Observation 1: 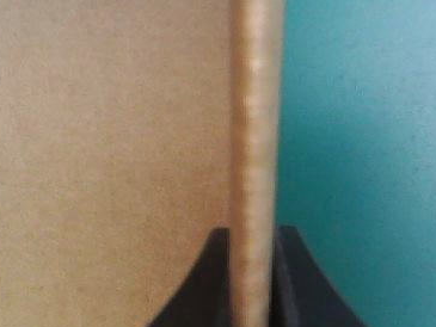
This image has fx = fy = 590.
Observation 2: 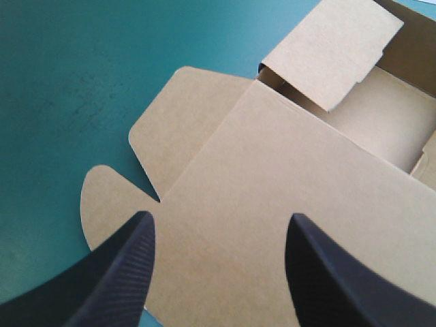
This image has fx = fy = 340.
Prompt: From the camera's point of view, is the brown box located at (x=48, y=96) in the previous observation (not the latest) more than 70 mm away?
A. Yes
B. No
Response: A

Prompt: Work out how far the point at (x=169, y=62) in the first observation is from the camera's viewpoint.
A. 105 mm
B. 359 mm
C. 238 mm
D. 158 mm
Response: D

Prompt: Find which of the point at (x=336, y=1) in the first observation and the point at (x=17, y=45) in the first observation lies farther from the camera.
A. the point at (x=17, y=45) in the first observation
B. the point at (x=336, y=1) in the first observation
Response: B

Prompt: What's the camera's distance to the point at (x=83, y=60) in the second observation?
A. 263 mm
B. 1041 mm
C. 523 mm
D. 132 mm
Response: C

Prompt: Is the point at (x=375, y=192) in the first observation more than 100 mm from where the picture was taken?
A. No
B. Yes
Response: B

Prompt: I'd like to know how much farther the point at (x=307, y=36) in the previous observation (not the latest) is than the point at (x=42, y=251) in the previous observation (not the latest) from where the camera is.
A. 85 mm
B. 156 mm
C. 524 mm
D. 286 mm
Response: B

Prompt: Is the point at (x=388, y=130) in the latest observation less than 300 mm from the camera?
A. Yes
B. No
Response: B

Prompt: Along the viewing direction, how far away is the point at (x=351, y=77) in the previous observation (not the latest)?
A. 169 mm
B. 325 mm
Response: B

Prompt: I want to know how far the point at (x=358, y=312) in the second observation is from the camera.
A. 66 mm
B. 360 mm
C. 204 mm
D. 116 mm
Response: A

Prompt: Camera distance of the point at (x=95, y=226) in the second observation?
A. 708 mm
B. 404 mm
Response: B

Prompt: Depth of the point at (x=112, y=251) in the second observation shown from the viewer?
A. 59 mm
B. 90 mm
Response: B

